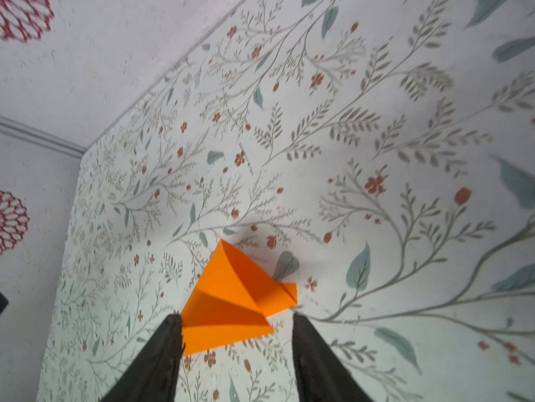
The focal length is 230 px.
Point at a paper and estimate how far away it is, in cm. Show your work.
Pixel: (237, 296)
Endpoints: (193, 291), (265, 335)
Span in pixels = sqrt((265 - 193)^2 + (335 - 291)^2) = 84 px
True span ≈ 6.4 cm
Distance = focal length * true span / span in pixels = 230 * 6.4 / 84 = 17.5 cm
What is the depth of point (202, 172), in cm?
30.6
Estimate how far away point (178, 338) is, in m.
0.090
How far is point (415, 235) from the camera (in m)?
0.150
